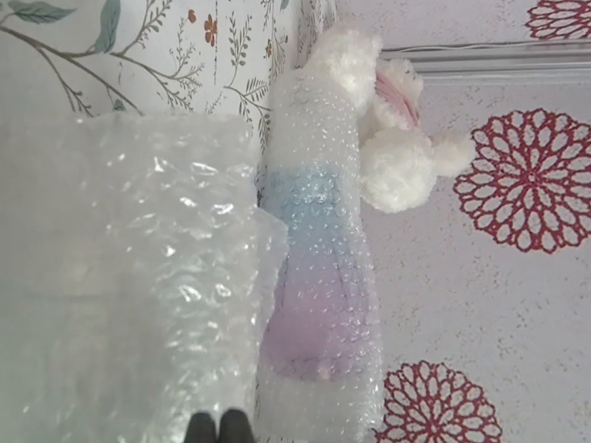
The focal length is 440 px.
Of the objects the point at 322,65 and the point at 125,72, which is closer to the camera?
the point at 125,72

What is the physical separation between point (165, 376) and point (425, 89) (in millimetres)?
756

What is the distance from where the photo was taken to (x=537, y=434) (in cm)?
66.6

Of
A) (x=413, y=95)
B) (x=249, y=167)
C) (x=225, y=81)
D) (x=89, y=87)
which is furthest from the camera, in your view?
(x=413, y=95)

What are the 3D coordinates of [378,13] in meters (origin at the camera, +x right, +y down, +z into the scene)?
(0.120, -0.298, 0.673)

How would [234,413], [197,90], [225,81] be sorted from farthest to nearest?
[225,81], [197,90], [234,413]

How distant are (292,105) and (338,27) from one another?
9.7cm

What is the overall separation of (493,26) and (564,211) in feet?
0.890

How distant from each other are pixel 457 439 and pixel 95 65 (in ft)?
2.289

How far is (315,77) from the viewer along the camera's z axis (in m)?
0.362

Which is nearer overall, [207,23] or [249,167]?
[249,167]

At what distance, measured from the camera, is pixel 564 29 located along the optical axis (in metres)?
0.679

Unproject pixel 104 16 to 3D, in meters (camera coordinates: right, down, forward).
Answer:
(-0.073, -0.073, 0.153)

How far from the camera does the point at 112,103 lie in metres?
0.163

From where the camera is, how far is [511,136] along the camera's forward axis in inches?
29.16

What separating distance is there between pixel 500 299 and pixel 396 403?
0.208m

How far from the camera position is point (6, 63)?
0.115 meters

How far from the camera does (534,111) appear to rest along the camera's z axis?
2.427 ft

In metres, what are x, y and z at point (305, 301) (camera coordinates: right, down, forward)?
(0.003, 0.053, 0.326)

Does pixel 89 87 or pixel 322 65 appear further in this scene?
pixel 322 65

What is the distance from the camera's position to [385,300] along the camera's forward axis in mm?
743

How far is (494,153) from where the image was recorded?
2.436 ft

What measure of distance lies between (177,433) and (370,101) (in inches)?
13.82
